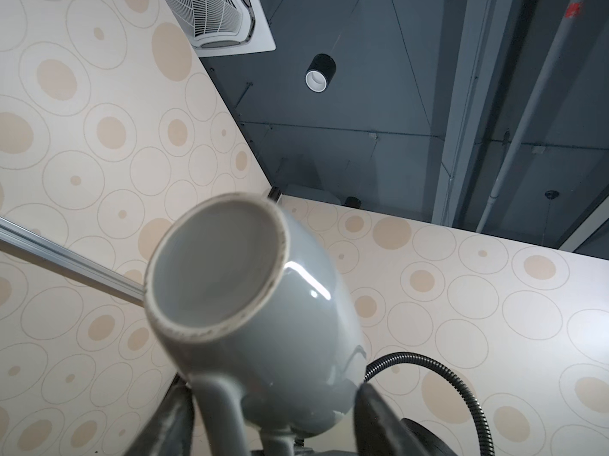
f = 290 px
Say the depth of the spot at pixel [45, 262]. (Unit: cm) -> 47.9
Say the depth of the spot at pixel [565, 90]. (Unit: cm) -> 245.2
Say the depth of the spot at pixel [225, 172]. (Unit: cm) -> 84.3
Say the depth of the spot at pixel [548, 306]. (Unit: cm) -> 70.5
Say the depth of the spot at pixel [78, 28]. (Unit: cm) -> 45.3
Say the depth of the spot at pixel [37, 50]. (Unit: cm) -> 41.4
